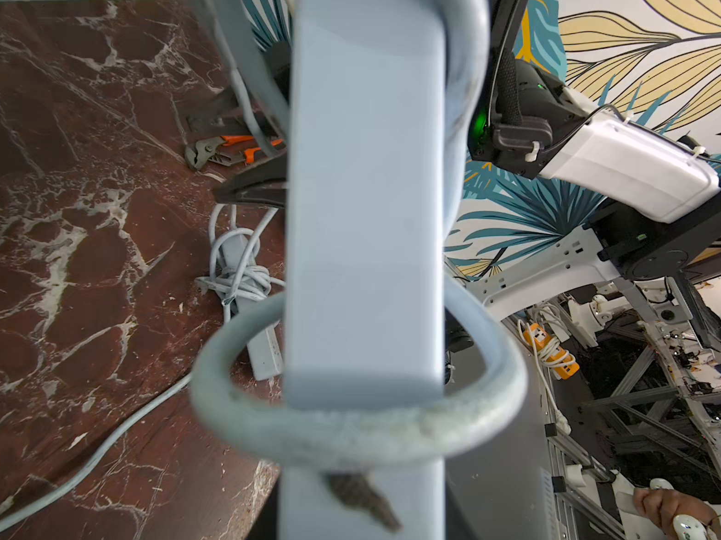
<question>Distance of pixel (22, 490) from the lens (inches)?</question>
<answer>9.3 in</answer>
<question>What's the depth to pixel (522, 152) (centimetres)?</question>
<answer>24.4 cm</answer>
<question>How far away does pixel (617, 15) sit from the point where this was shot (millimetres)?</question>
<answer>495 mm</answer>
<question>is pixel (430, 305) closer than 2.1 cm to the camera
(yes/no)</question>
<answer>no</answer>
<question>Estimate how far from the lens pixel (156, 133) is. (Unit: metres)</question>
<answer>0.448 m</answer>
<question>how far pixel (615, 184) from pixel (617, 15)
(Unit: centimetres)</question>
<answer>39.7 cm</answer>
